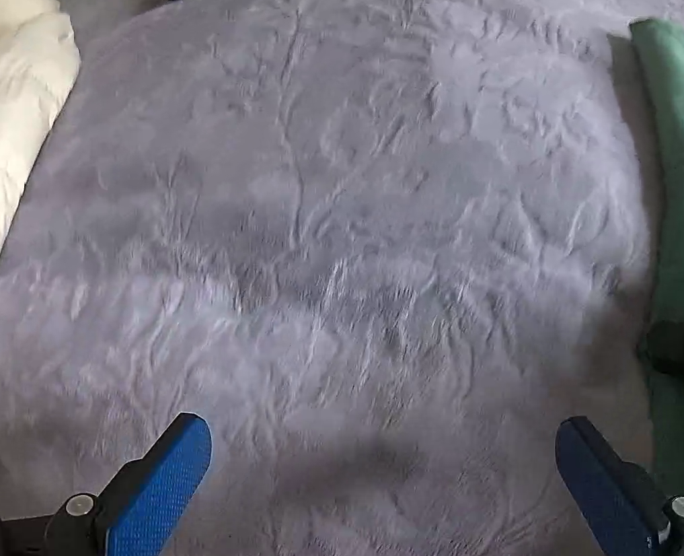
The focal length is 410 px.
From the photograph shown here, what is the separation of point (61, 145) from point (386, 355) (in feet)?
0.928

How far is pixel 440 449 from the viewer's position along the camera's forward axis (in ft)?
0.468

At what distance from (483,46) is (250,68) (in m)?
0.139

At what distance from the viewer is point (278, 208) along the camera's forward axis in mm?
193

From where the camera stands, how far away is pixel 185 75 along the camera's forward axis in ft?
0.796

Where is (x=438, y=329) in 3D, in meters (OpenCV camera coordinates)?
(0.038, 0.020, 0.160)

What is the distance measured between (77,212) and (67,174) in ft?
0.142

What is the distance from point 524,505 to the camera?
12.8cm

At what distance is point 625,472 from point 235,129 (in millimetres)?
228

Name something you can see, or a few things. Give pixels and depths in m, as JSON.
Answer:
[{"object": "lilac plush bedcover", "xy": [344, 174], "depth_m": 0.192}]

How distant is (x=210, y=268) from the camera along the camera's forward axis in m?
0.190

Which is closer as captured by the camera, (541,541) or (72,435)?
(541,541)

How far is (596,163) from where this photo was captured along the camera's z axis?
0.169m

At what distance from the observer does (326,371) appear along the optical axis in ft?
0.534

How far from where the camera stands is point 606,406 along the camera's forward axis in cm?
13.7

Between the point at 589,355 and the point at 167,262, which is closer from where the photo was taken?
the point at 589,355

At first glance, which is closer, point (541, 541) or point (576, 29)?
point (541, 541)

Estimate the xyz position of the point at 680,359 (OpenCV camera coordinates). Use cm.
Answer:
(13.6, 3.2, 12.4)
